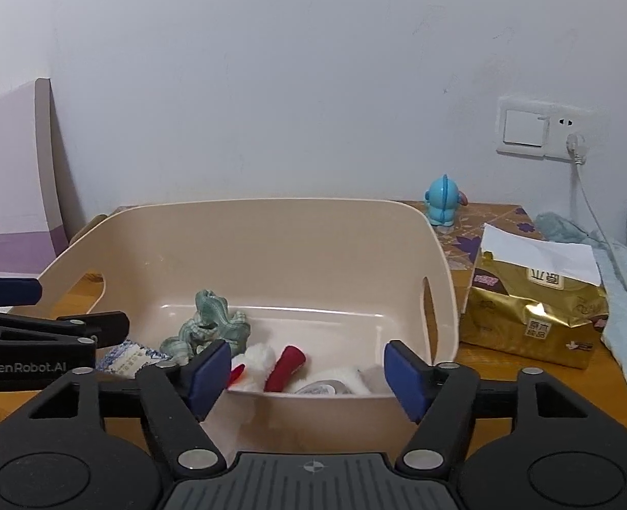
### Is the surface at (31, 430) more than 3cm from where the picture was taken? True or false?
true

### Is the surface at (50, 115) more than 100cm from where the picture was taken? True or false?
false

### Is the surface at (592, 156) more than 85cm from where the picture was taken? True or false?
false

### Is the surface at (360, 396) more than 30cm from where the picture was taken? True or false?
false

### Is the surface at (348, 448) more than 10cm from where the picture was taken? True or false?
true

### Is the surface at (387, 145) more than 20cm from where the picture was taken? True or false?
true

